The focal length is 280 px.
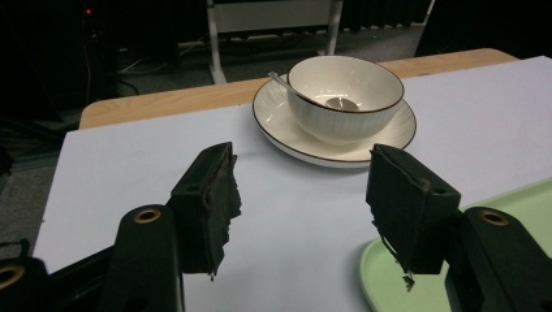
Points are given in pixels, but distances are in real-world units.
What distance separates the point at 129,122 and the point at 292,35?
209.3cm

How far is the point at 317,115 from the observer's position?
25.4 centimetres

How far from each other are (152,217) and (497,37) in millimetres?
1495

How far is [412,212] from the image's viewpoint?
0.078m

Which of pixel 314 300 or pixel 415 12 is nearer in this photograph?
pixel 314 300

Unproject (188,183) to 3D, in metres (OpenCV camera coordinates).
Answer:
(-0.024, 0.008, 0.077)

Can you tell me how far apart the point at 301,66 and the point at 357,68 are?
0.065 meters

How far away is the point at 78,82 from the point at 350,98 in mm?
1351

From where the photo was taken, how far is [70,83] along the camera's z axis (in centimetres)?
123.4

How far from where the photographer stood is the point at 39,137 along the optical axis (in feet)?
3.538

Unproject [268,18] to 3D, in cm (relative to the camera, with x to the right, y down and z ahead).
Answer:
(-4.4, -81.5, 166.6)

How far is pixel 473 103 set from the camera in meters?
0.399

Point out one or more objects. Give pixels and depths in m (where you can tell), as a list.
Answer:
- white bowl [345, 98]: 0.327 m
- white saucer [287, 133]: 0.319 m
- metal spoon [306, 98]

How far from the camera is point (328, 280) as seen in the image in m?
0.207

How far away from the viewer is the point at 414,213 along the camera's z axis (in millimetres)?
77

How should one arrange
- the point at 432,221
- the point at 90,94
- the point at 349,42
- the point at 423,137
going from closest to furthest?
the point at 432,221 → the point at 423,137 → the point at 90,94 → the point at 349,42

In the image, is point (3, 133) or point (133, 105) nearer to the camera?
point (133, 105)

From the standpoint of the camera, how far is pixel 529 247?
0.191ft
